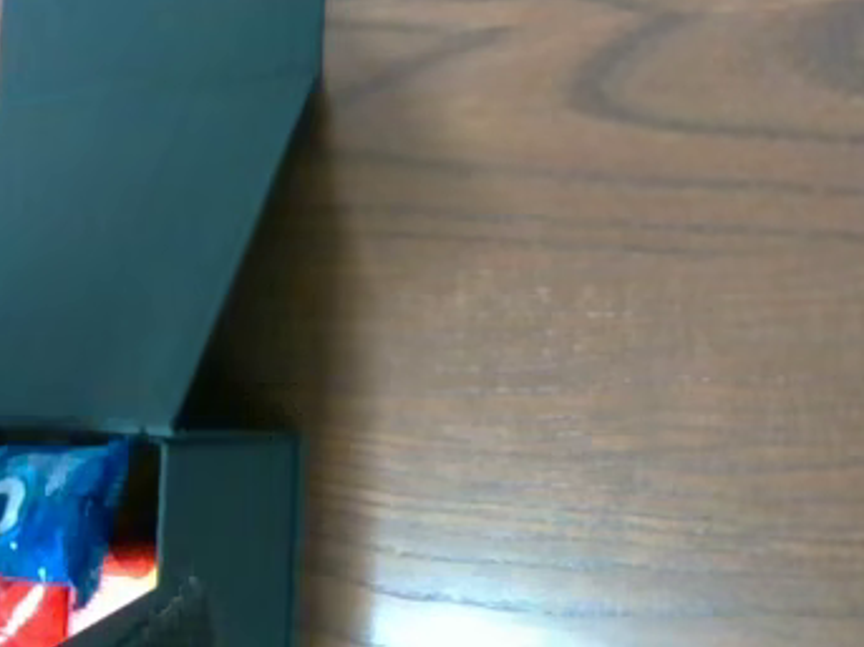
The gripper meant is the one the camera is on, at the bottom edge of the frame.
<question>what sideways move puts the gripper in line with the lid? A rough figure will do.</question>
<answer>left: 21 cm</answer>
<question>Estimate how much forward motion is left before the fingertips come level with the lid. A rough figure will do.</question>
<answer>~24 cm</answer>
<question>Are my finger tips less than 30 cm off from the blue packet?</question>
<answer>yes</answer>
